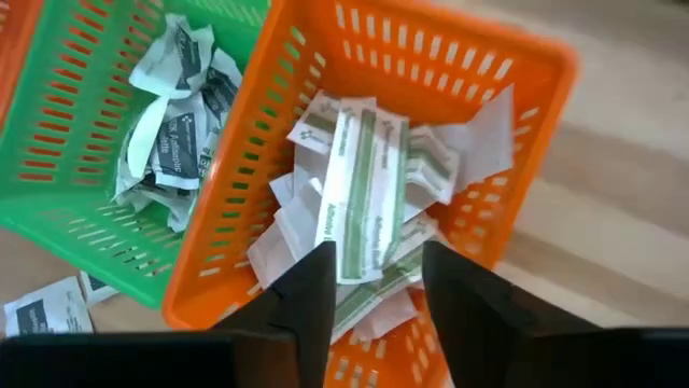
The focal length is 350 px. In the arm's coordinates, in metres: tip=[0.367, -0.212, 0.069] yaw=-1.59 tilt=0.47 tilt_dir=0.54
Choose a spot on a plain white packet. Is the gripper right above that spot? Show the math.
Plain white packet: pixel (395, 310)
Spot straight below the gripper: (399, 242)
Gap right in the picture ≈ -0.004 m
Gap up in the picture ≈ -0.034 m
Picture right, in the arm's axes = (cos(yaw), sin(yaw)) = (cos(-1.59), sin(-1.59)) = (-0.019, -1.000)
Picture up, in the arm's axes = (-sin(yaw), cos(yaw)) = (1.000, -0.019)
Move = gap right · picture right + gap up · picture up = -0.004 · (-0.019, -1.000) + (-0.034) · (1.000, -0.019) = (-0.034, 0.005) m
Goal = tip + move = (0.367, -0.212) + (-0.034, 0.005) = (0.333, -0.207) m
Distance to move = √((-0.034)² + 0.005²) = 0.034 m
Lined up (within 0.02 m)? 0.034 ≥ 0.02, so no
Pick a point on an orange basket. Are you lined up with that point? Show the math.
Orange basket: pixel (407, 53)
Spot straight below the gripper: (399, 242)
Gap right in the picture ≈ 0.002 m
Gap up in the picture ≈ 0.082 m
Picture right, in the arm's axes = (cos(yaw), sin(yaw)) = (cos(-1.59), sin(-1.59)) = (-0.019, -1.000)
Picture up, in the arm's axes = (-sin(yaw), cos(yaw)) = (1.000, -0.019)
Move = gap right · picture right + gap up · picture up = 0.002 · (-0.019, -1.000) + 0.082 · (1.000, -0.019) = (0.082, -0.004) m
Goal = tip + move = (0.367, -0.212) + (0.082, -0.004) = (0.449, -0.216) m
Distance to move = √(0.082² + (-0.004)²) = 0.082 m
Lined up (within 0.02 m)? 0.082 ≥ 0.02, so no
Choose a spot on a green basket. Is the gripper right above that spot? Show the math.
Green basket: pixel (78, 104)
Spot straight below the gripper: (399, 242)
Gap right in the picture ≈ -0.167 m
Gap up in the picture ≈ 0.068 m
Picture right, in the arm's axes = (cos(yaw), sin(yaw)) = (cos(-1.59), sin(-1.59)) = (-0.019, -1.000)
Picture up, in the arm's axes = (-sin(yaw), cos(yaw)) = (1.000, -0.019)
Move = gap right · picture right + gap up · picture up = -0.167 · (-0.019, -1.000) + 0.068 · (1.000, -0.019) = (0.071, 0.166) m
Goal = tip + move = (0.367, -0.212) + (0.071, 0.166) = (0.438, -0.046) m
Distance to move = √(0.071² + 0.166²) = 0.181 m
Lined up (within 0.02 m)? 0.181 ≥ 0.02, so no
